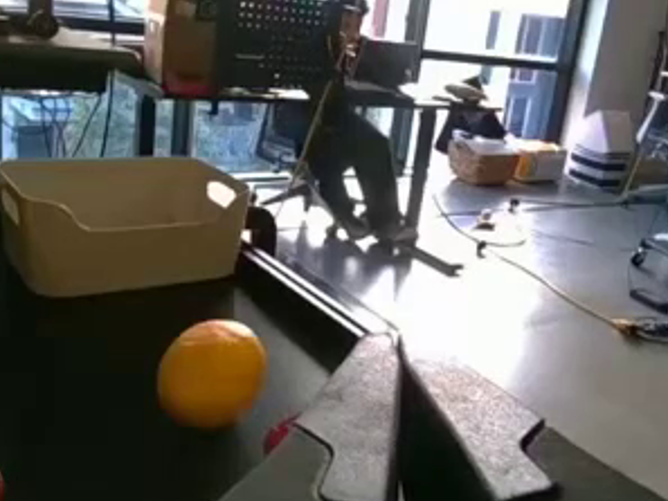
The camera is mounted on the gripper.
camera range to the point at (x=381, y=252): 336 cm.
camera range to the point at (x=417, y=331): 261 cm.
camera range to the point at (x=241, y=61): 238 cm.
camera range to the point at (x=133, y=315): 56 cm.
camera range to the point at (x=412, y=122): 347 cm.
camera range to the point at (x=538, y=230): 407 cm.
